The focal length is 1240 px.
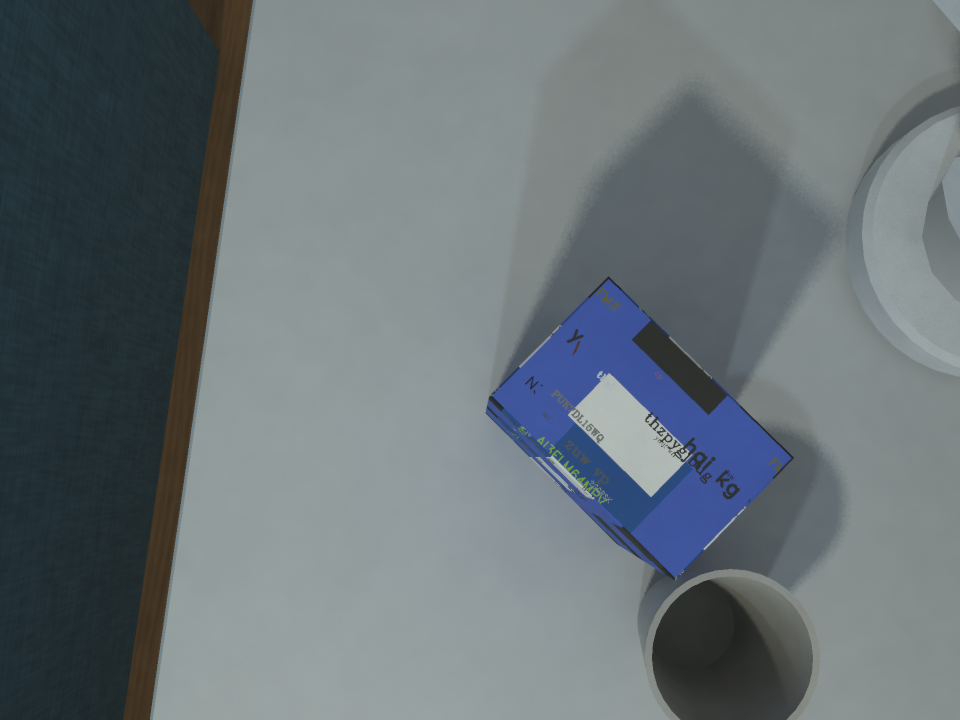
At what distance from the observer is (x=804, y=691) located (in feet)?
1.709

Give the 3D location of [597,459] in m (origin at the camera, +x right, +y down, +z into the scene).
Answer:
(0.043, 0.036, 0.452)

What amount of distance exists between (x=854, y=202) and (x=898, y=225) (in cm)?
3.4

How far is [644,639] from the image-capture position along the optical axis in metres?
0.536

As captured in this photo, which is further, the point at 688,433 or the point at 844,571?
the point at 844,571

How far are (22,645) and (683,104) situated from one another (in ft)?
2.234

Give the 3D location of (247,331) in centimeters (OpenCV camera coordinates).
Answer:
(-12.0, -1.5, 64.1)

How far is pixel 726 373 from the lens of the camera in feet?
2.099

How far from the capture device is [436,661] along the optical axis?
62.8cm

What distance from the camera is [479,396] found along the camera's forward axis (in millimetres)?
639

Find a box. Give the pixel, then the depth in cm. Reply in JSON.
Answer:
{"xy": [636, 431], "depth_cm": 45.2}

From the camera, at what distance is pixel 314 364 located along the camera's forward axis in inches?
25.18

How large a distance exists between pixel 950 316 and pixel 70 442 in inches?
28.51

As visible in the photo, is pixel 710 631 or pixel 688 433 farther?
pixel 710 631

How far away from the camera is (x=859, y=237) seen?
0.618 meters

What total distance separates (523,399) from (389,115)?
0.251 m

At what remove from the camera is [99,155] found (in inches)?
40.21

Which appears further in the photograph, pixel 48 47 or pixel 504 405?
pixel 48 47
